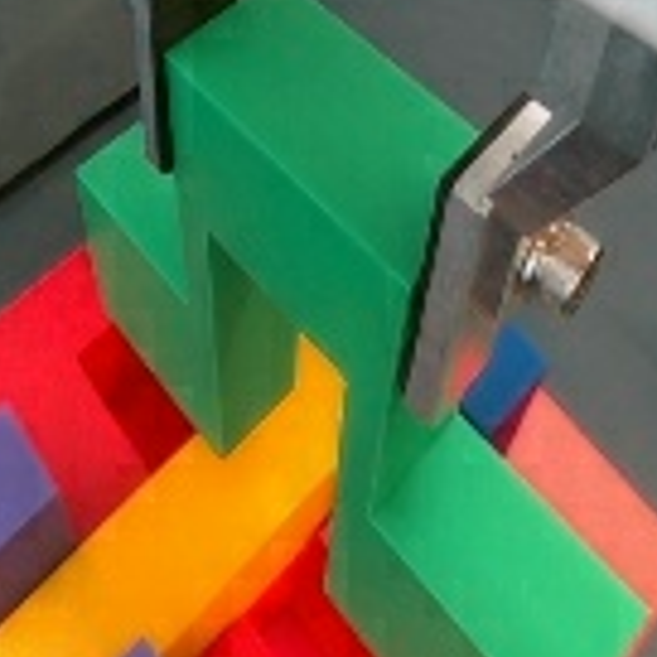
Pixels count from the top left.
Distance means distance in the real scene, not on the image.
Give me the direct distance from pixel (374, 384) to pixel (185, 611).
approx. 105 millimeters
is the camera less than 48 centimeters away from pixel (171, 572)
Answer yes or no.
yes
